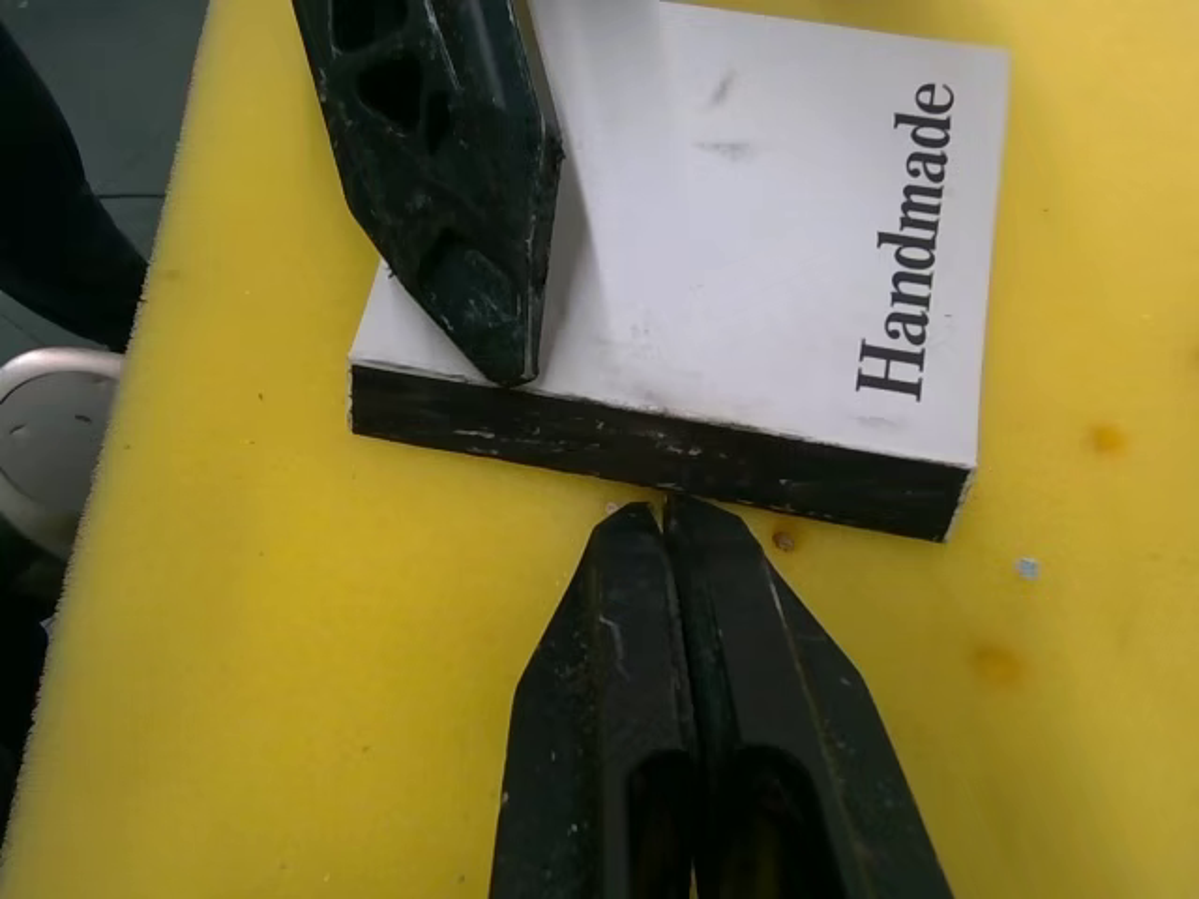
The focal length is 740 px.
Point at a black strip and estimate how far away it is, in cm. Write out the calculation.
Location: (905, 497)
Endpoints: (351, 395), (956, 505)
Size in pixels = √((956 - 351)² + (505 - 395)²) = 615 px
True size ≈ 8.2 cm
Depth = focal length · true size / size in pixels = 740 · 8.2 / 615 = 9.9 cm
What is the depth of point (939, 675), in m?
0.09
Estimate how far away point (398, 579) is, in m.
0.10
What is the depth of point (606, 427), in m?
0.10
